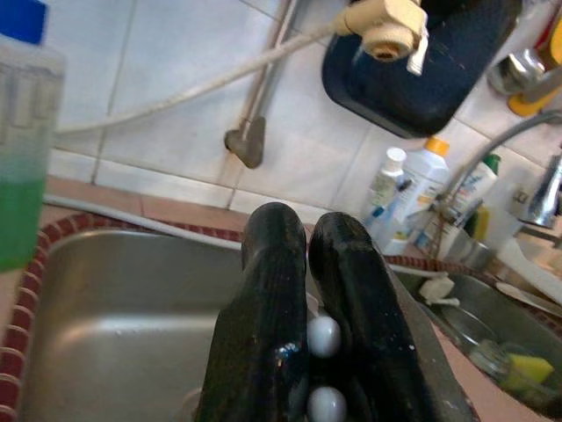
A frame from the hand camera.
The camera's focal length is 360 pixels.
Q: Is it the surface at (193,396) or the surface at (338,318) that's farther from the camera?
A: the surface at (193,396)
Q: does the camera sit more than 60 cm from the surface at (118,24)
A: nope
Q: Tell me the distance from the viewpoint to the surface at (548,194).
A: approximately 54.0 cm
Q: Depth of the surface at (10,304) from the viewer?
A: approximately 26.0 cm
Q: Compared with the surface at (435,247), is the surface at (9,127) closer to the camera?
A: yep
